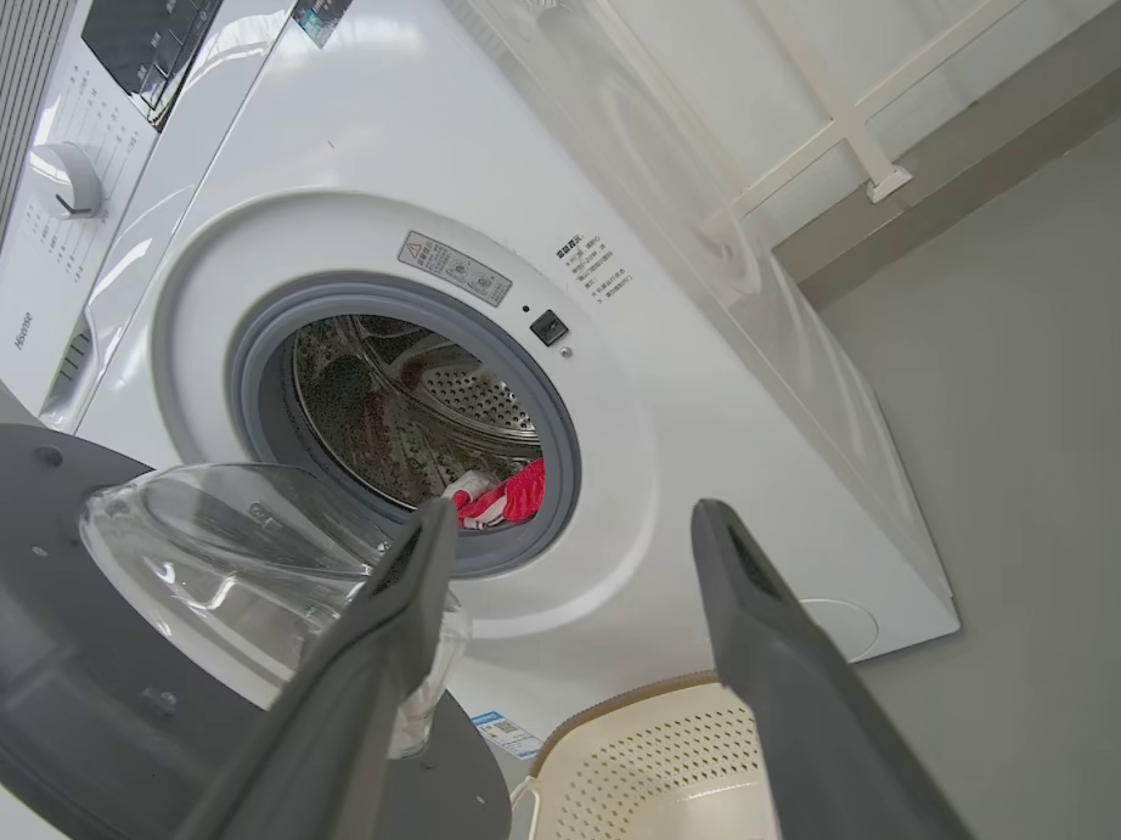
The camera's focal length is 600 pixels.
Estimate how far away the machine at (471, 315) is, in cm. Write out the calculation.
Real size ≈ 79.3 cm
Edge pixels: (70, 35), (930, 637)
Size in the image = √((930 - 70)² + (637 - 35)²) = 1050 px
Distance = focal length · real size / size in the image = 600 · 79.3 / 1050 = 45.3 cm
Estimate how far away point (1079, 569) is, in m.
0.493
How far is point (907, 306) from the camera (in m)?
0.929
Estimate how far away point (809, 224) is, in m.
1.170
